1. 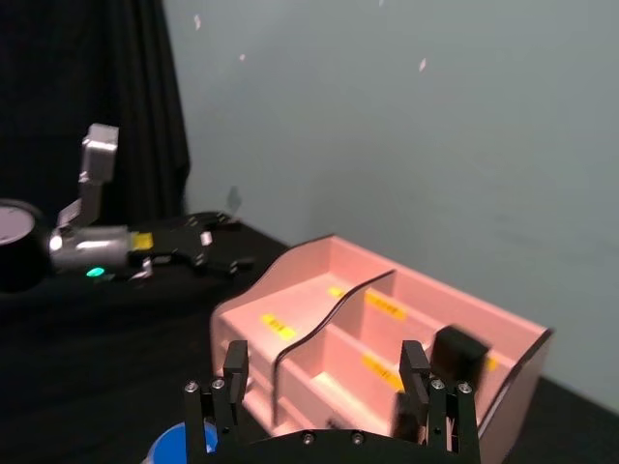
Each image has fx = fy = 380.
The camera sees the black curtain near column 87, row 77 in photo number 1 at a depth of 89.0cm.
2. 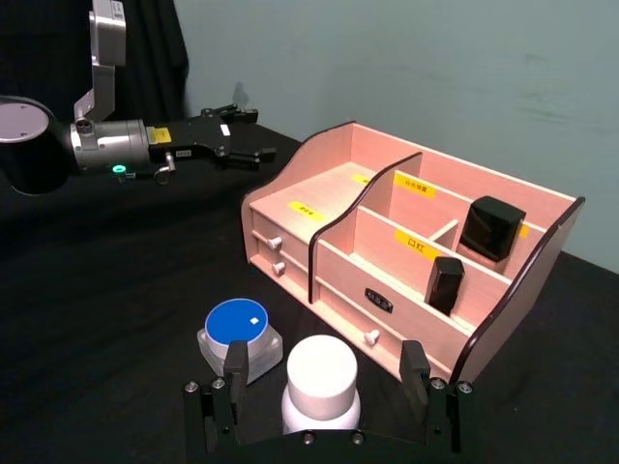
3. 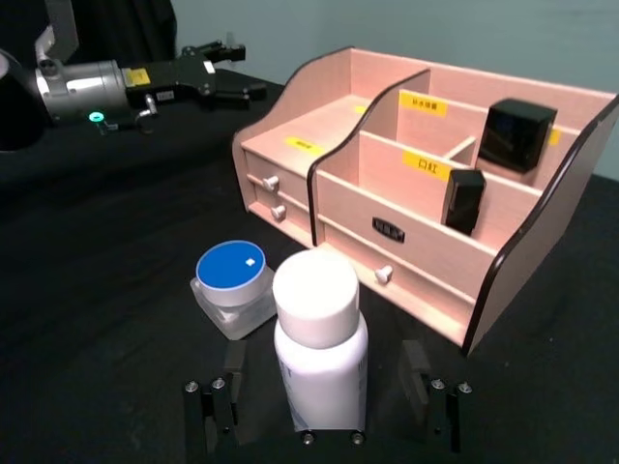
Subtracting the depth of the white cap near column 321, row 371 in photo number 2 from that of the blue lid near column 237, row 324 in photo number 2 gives 13.7cm.
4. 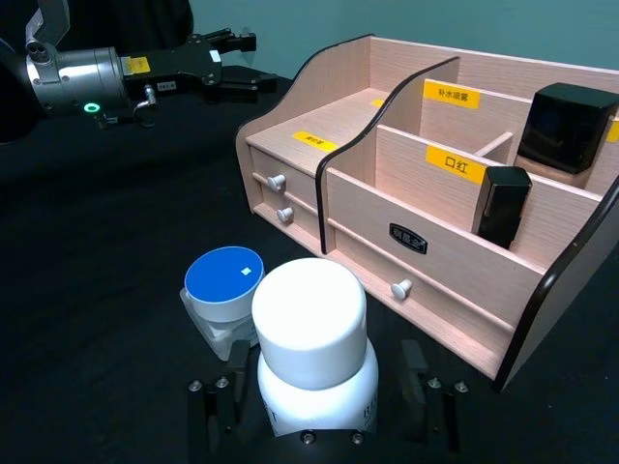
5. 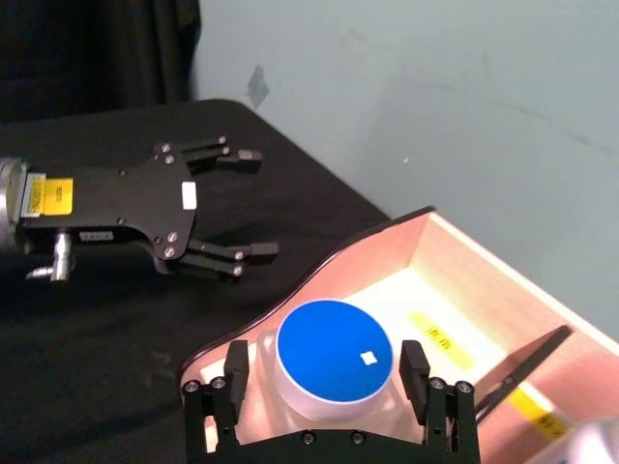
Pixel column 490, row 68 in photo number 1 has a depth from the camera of 45.5cm.
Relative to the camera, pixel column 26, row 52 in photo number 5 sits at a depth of 65.7cm.
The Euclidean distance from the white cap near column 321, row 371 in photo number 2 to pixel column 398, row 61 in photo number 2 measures 52.2cm.
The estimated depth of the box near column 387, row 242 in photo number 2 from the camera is 37.4cm.
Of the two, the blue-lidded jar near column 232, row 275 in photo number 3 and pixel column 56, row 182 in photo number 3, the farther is pixel column 56, row 182 in photo number 3.
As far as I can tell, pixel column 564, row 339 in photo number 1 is 46.6cm from the camera.
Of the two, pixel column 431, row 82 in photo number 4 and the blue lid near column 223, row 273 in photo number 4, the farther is pixel column 431, row 82 in photo number 4.
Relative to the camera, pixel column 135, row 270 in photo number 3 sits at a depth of 38.1cm.
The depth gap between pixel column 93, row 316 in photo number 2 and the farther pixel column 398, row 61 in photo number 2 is 16.9cm.
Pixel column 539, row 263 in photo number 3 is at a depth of 33.4cm.
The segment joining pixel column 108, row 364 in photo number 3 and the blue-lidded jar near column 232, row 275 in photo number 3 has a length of 12.5cm.
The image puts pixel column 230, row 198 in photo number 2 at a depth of 60.5cm.
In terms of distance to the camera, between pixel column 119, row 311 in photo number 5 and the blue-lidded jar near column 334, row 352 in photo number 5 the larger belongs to pixel column 119, row 311 in photo number 5.
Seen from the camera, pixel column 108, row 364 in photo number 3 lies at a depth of 29.9cm.
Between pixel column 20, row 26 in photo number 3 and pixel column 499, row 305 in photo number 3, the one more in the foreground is pixel column 499, row 305 in photo number 3.
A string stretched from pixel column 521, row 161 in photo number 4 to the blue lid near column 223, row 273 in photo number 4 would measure 20.7cm.
